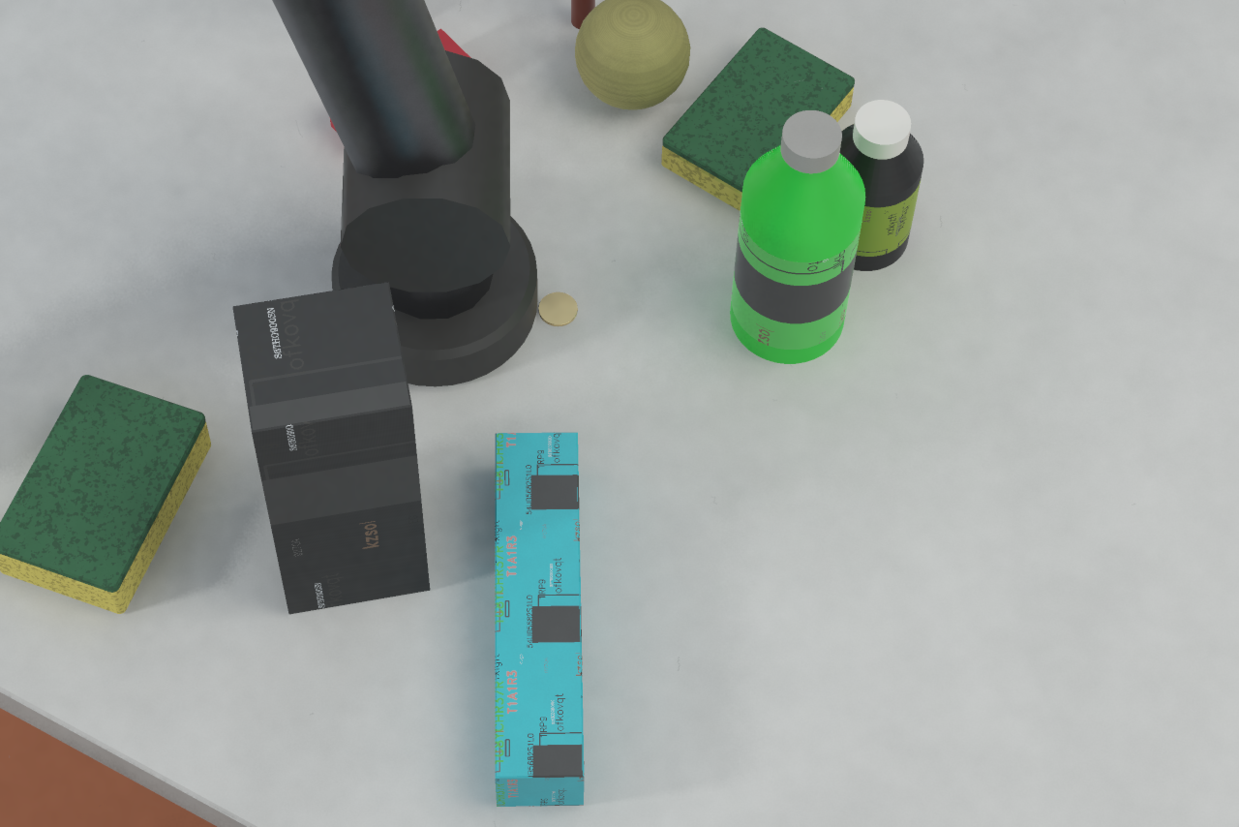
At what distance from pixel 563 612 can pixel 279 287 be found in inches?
10.82

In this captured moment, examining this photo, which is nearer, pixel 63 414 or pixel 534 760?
pixel 534 760

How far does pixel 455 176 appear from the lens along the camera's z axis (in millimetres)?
1287

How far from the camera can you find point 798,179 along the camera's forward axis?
1310 mm

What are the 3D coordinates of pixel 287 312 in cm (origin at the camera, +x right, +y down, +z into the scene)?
(-15.5, -4.7, 121.4)

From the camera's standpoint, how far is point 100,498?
134.1cm

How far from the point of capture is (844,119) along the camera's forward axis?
1.51 metres

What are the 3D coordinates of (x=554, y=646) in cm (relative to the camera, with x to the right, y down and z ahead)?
(-3.3, 11.6, 129.6)

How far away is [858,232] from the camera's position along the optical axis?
1.35m

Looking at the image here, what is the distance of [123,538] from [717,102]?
0.42 m

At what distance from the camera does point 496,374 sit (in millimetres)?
1421

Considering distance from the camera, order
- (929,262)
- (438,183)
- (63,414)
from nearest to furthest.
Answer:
(438,183) < (63,414) < (929,262)

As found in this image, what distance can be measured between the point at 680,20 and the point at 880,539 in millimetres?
330

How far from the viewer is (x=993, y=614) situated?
4.435 ft

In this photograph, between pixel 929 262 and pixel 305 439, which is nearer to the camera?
pixel 305 439

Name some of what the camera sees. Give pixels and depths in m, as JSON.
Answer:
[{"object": "box", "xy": [538, 622], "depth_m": 1.302}, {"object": "bottle", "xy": [884, 180], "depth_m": 1.393}]

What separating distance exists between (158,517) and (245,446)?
0.237ft

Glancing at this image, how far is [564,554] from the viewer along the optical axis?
1.32 metres
